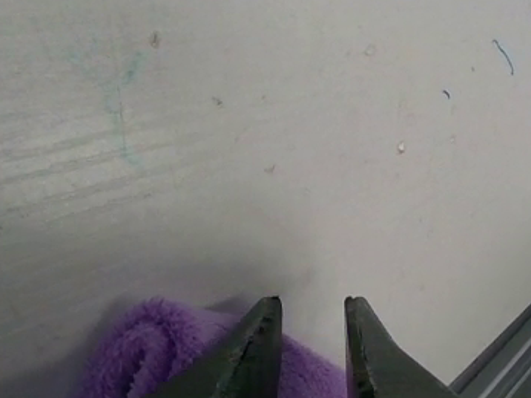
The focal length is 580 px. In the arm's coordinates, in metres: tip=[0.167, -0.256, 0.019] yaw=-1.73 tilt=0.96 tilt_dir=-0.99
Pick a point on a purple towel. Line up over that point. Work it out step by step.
Purple towel: pixel (159, 336)
Where the gripper would land: (271, 287)
Gap right in the image ≈ -0.040 m
Gap up in the image ≈ 0.004 m
Image right, in the arm's axes = (cos(yaw), sin(yaw)) = (cos(-1.73), sin(-1.73)) = (-0.159, -0.987)
Image up, in the arm's axes = (-sin(yaw), cos(yaw)) = (0.987, -0.159)
Move = gap right × image right + gap up × image up = -0.040 × (-0.159, -0.987) + 0.004 × (0.987, -0.159) = (0.010, 0.039) m
Target = tip + move = (0.167, -0.256) + (0.010, 0.039) = (0.177, -0.217) m
Distance to move = √(0.010² + 0.039²) = 0.040 m
Lined up before the move (within 0.02 m)? 0.040 ≥ 0.02, so no
